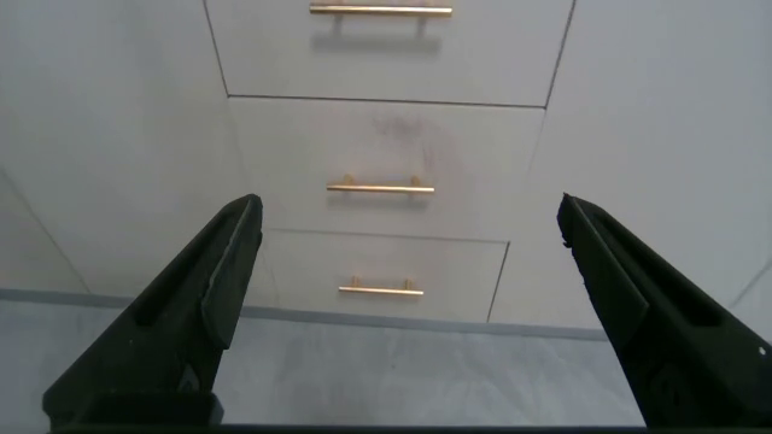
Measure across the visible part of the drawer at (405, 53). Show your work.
Real size ≈ 38.1 cm
Endpoints: (220, 53), (557, 53)
Size in the image = 557 - 220 = 337 px
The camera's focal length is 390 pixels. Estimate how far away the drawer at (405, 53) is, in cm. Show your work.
Depth = focal length * real size / size in the image = 390 * 38.1 / 337 = 44.1 cm
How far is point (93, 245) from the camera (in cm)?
70.7
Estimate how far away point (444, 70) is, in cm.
44.4
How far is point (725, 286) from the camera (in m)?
0.619
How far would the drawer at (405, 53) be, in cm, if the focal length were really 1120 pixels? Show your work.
Depth = focal length * real size / size in the image = 1120 * 38.1 / 337 = 126.6 cm
